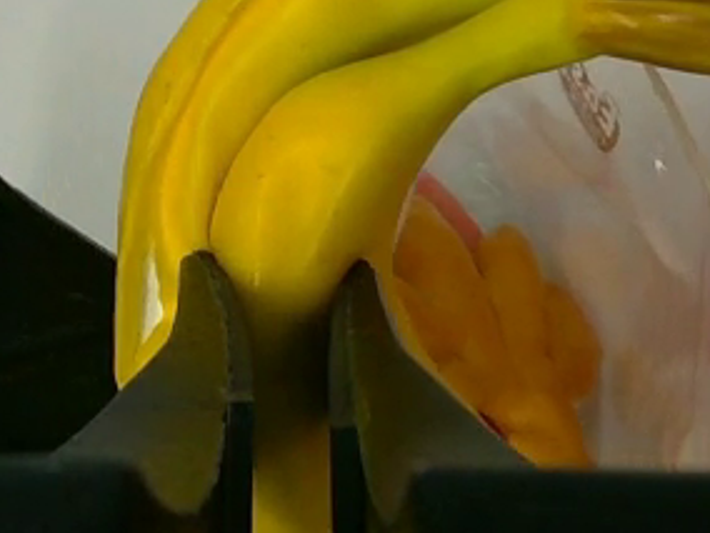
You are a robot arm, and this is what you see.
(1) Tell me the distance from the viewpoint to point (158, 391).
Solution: 96 mm
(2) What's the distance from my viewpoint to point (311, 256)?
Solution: 131 mm
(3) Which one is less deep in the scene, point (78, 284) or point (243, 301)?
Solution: point (243, 301)
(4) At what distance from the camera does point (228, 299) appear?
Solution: 127 mm
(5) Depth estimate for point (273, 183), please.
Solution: 132 mm
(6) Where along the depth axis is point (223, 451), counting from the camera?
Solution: 83 mm
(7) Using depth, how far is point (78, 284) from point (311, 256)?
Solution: 65 mm
